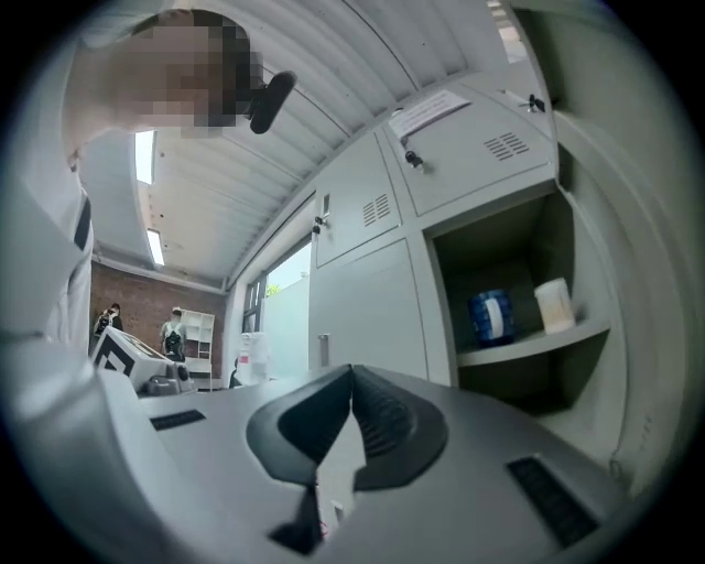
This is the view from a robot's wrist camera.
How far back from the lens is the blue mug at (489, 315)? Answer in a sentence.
From where the picture was taken, the blue mug at (489, 315) is about 22 centimeters away.
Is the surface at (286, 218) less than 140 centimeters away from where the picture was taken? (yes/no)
no
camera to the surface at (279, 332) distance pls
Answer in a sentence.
The z-distance from the camera to the surface at (279, 332) is 214 centimeters.
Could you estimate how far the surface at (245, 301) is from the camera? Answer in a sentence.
The camera is separated from the surface at (245, 301) by 322 centimeters.
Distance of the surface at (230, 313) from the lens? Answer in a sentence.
The surface at (230, 313) has a depth from the camera of 304 centimeters.
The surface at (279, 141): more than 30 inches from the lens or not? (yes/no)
yes
